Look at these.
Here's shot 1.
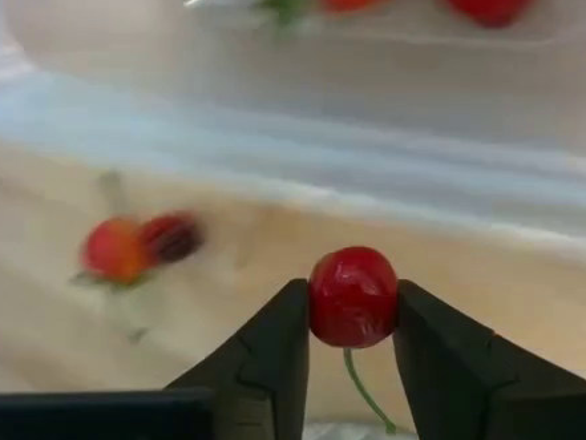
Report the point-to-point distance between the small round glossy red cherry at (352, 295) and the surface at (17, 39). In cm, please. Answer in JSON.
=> {"result_cm": 15.9}
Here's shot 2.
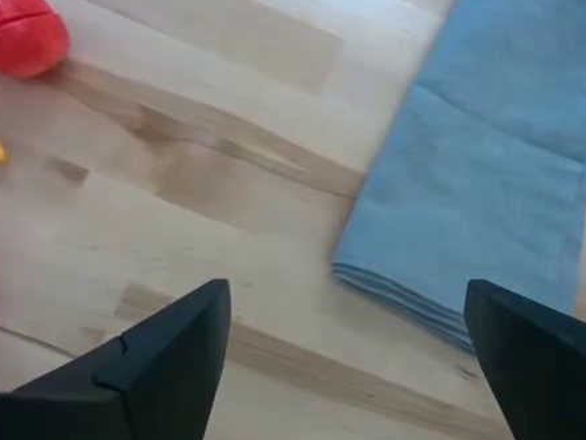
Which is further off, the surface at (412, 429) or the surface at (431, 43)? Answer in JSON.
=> {"result": "surface at (431, 43)"}
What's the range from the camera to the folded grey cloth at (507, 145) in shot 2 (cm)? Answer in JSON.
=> {"result_cm": 24.8}
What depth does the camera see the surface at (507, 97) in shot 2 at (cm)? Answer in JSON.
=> {"result_cm": 25.3}
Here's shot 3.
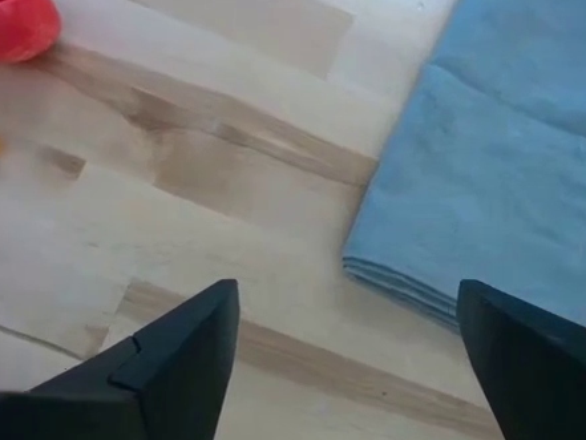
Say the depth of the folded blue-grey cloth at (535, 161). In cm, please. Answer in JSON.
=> {"result_cm": 22.7}
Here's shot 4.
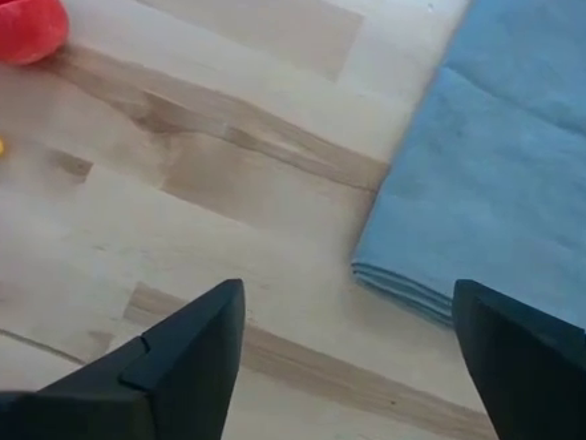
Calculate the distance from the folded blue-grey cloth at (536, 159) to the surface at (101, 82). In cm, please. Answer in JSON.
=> {"result_cm": 22.9}
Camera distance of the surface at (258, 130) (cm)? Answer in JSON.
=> {"result_cm": 22.5}
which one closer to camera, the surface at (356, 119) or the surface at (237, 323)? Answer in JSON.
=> {"result": "surface at (237, 323)"}
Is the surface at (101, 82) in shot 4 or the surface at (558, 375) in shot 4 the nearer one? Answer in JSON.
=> {"result": "surface at (558, 375) in shot 4"}
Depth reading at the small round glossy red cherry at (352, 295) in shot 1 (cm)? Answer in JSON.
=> {"result_cm": 9.4}
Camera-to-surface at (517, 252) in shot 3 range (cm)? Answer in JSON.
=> {"result_cm": 21.6}
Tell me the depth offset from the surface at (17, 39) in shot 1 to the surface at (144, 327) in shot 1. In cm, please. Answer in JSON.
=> {"result_cm": 2.8}
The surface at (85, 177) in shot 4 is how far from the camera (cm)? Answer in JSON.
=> {"result_cm": 21.7}
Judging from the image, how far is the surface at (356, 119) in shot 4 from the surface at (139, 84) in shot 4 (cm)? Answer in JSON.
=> {"result_cm": 11.3}
